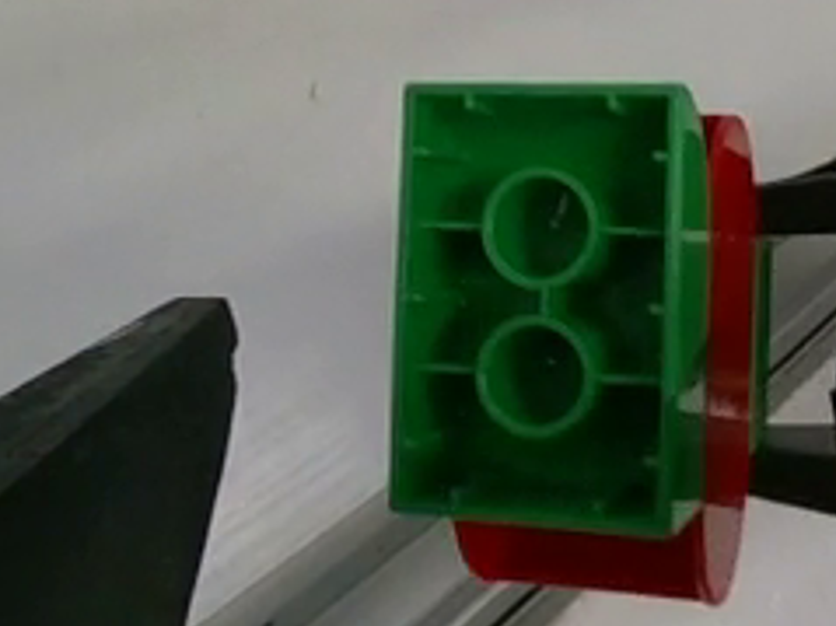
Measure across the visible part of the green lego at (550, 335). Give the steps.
Real size ≈ 4.8 cm
Edge pixels: (544, 526), (558, 86)
Size in pixels = sqrt((558 - 544)^2 + (526 - 86)^2) = 440 px
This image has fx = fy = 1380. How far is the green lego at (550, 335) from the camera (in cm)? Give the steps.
Distance from the camera = focal length * real size / size in pixels = 1380 * 4.8 / 440 = 15.1 cm
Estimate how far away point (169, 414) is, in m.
0.13
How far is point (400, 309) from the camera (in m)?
0.15
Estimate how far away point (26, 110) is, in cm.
32.2
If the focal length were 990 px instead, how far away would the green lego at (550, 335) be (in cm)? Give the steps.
Distance from the camera = focal length * real size / size in pixels = 990 * 4.8 / 440 = 10.8 cm
